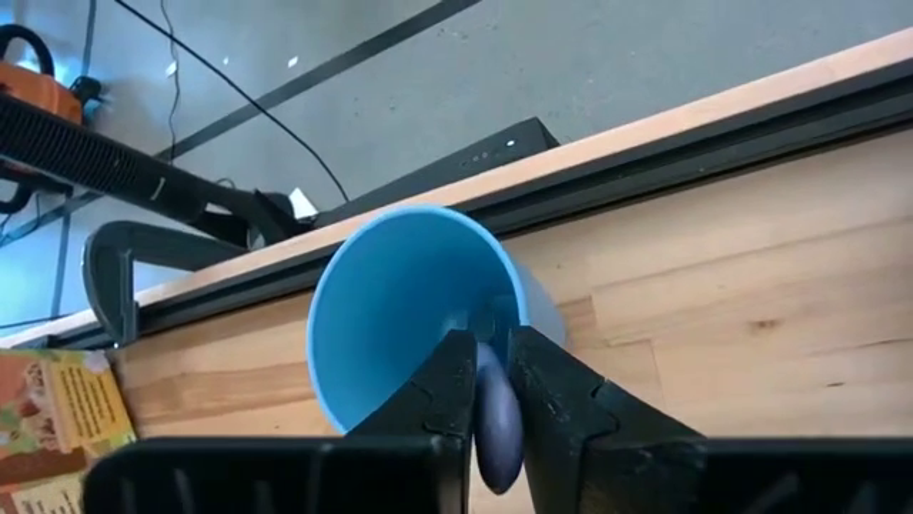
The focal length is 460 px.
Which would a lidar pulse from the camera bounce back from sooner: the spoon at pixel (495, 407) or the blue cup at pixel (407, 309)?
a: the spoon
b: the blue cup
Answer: a: the spoon
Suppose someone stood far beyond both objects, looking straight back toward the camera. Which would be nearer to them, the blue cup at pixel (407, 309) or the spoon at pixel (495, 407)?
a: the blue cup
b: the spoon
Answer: a: the blue cup
